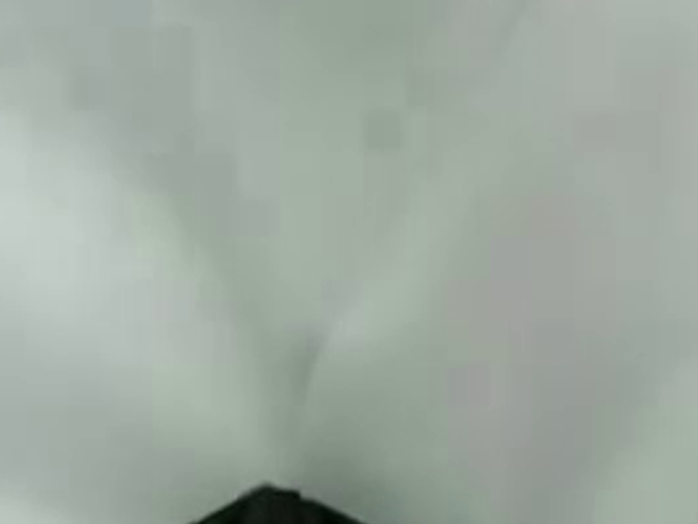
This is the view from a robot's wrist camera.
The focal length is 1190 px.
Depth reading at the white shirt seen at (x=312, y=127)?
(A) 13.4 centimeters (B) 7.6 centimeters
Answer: A
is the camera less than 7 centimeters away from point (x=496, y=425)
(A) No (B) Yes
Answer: A
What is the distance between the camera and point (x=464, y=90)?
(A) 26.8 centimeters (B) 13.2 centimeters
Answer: B
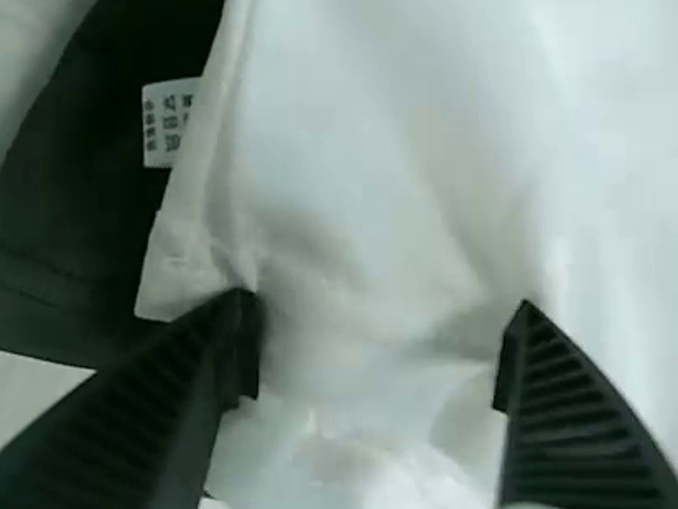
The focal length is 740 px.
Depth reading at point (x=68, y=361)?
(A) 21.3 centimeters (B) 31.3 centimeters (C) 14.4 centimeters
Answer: C
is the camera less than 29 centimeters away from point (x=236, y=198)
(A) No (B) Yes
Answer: B
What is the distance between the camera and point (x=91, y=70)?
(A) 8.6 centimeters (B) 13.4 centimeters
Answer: B
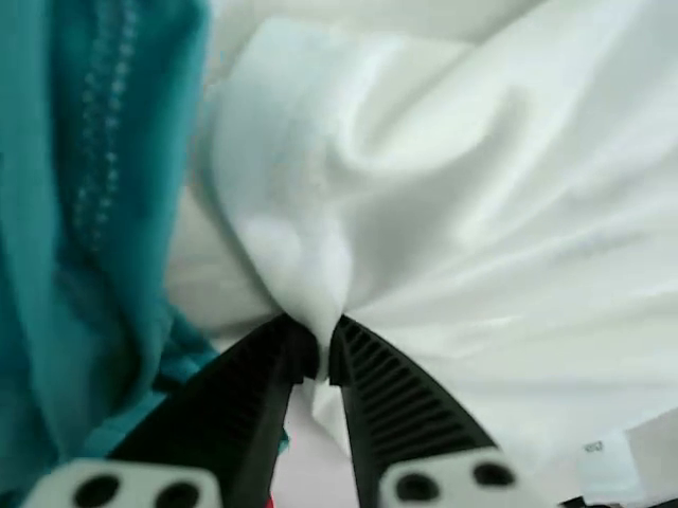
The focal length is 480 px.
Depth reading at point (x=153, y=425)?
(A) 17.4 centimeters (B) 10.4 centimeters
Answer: B
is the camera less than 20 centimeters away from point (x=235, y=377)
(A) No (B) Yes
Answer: B
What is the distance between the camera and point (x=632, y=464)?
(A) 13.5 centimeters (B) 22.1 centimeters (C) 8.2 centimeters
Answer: B
